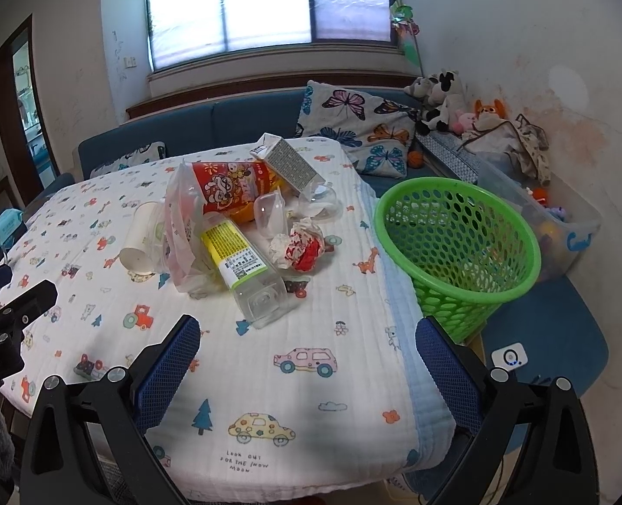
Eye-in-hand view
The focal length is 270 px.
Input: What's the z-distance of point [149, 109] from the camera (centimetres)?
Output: The depth is 139.4cm.
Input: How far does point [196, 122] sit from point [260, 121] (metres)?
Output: About 0.362m, straight-line.
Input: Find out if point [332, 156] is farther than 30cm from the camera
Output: Yes
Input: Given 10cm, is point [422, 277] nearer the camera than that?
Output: No
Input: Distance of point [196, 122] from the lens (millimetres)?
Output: 1251mm, roughly.
